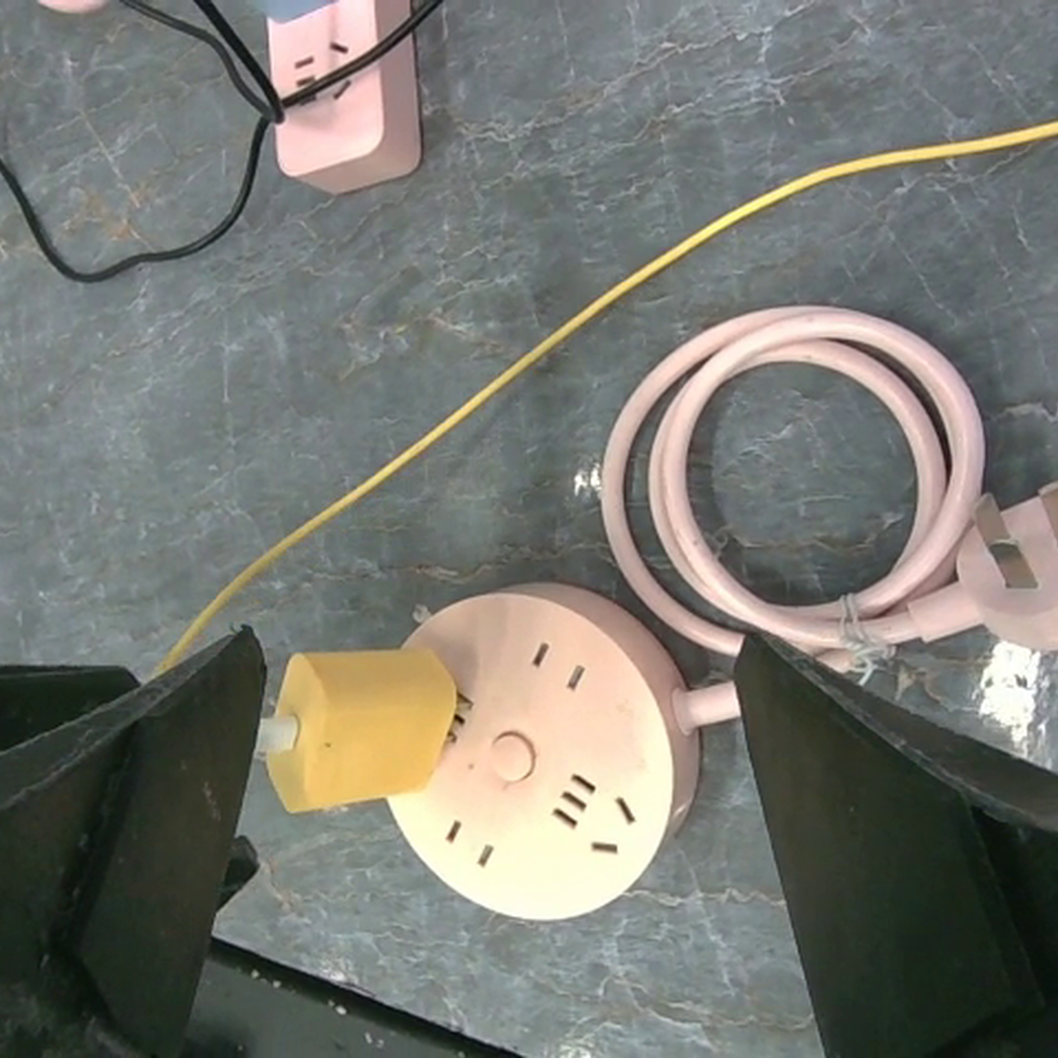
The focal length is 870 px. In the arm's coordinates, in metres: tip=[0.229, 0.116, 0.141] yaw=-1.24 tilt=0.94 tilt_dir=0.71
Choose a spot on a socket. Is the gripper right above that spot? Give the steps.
Socket: at (563, 783)
Spot straight below the gripper: (689, 592)
Offset right in the picture ≈ -0.033 m
Offset up in the picture ≈ -0.055 m
Picture right, in the arm's axes = (cos(yaw), sin(yaw)) = (cos(-1.24), sin(-1.24)) = (0.325, -0.946)
Picture up, in the arm's axes = (-sin(yaw), cos(yaw)) = (0.946, 0.325)
Move = offset right × picture right + offset up × picture up = -0.033 × (0.325, -0.946) + (-0.055) × (0.946, 0.325) = (-0.063, 0.013) m
New position = tip + move = (0.229, 0.116) + (-0.063, 0.013) = (0.166, 0.129) m
Length of the move = √((-0.063)² + 0.013²) = 0.064 m
Lined up (within 0.02 m)? 0.064 ≥ 0.02, so no
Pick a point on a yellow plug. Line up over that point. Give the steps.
Yellow plug: at (355, 732)
Spot straight below the gripper: (689, 592)
Offset right in the picture ≈ -0.072 m
Offset up in the picture ≈ -0.034 m
Picture right, in the arm's axes = (cos(yaw), sin(yaw)) = (cos(-1.24), sin(-1.24)) = (0.325, -0.946)
Picture up, in the arm's axes = (-sin(yaw), cos(yaw)) = (0.946, 0.325)
Move = offset right × picture right + offset up × picture up = -0.072 × (0.325, -0.946) + (-0.034) × (0.946, 0.325) = (-0.056, 0.057) m
New position = tip + move = (0.229, 0.116) + (-0.056, 0.057) = (0.173, 0.173) m
Length of the move = √((-0.056)² + 0.057²) = 0.080 m
Already lined up (within 0.02 m)? 0.080 ≥ 0.02, so no
